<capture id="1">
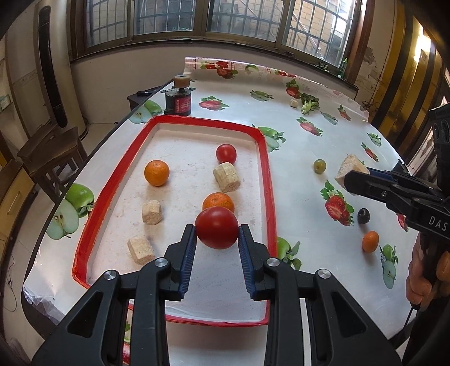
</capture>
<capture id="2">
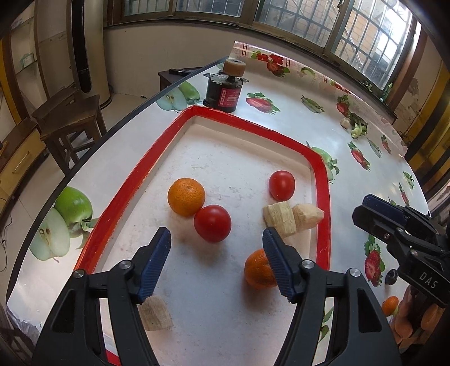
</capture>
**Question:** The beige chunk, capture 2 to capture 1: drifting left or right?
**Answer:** Left

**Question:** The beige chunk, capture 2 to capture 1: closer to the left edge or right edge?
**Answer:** Left edge

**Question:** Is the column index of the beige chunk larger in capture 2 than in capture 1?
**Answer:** Yes

